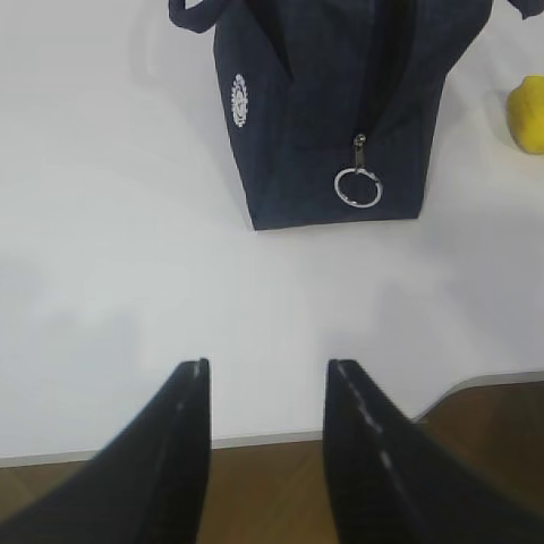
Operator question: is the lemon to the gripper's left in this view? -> No
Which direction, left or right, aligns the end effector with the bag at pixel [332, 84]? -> right
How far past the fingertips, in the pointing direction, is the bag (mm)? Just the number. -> 222
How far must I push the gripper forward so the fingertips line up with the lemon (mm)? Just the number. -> 345
